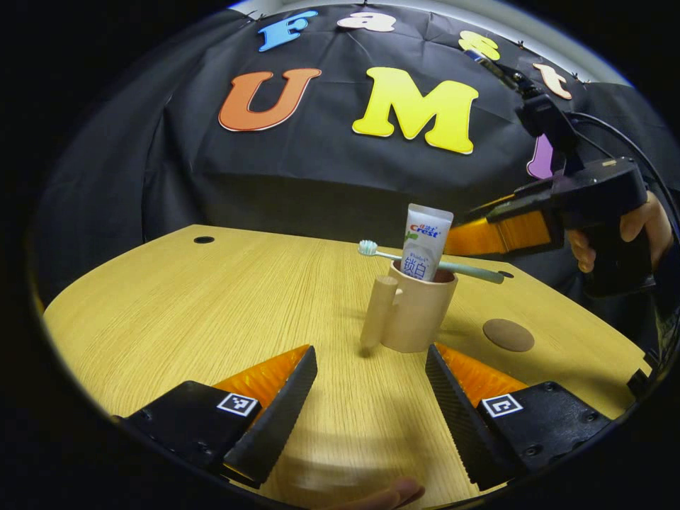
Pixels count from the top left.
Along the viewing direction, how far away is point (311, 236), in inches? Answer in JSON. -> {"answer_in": 23.0}
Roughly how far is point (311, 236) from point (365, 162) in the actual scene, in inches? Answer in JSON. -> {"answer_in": 9.9}
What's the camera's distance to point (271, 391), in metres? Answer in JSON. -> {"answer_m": 0.087}
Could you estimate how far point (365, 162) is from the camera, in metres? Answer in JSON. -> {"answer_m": 0.504}
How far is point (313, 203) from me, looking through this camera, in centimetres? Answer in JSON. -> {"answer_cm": 54.8}
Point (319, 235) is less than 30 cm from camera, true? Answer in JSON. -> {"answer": false}
